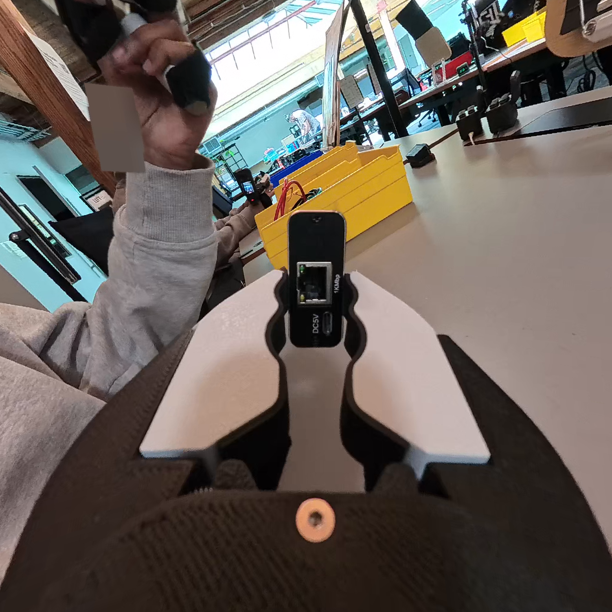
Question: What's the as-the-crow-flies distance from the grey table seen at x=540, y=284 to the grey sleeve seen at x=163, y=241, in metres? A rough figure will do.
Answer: 0.35m

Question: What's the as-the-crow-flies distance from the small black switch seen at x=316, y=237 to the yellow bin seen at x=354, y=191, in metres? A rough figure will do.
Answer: 0.47m

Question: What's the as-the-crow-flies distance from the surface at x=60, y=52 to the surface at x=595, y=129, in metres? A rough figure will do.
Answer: 6.29m

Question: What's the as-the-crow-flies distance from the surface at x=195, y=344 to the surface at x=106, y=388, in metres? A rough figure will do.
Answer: 0.34m

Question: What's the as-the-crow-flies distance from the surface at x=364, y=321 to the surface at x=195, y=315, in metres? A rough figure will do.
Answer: 0.34m

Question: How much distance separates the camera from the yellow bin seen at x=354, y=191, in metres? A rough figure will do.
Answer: 0.55m

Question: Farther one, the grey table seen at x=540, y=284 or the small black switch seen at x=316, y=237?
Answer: the grey table

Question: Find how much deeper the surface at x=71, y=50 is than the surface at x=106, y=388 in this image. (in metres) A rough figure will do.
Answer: 4.14m

